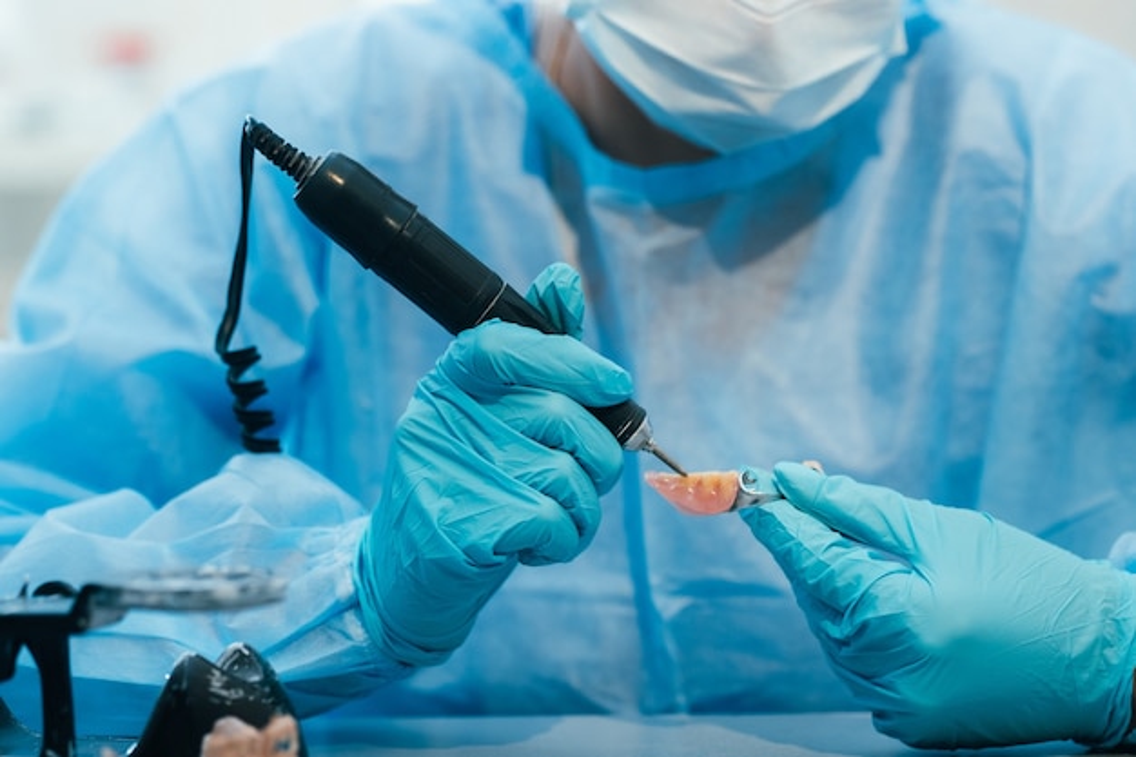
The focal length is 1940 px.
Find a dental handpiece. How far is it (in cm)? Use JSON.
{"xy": [420, 260], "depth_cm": 63.7}
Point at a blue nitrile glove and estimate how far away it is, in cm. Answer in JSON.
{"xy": [487, 478], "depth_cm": 65.2}
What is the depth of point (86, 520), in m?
0.730
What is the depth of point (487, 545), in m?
0.641
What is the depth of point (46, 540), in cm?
70.5
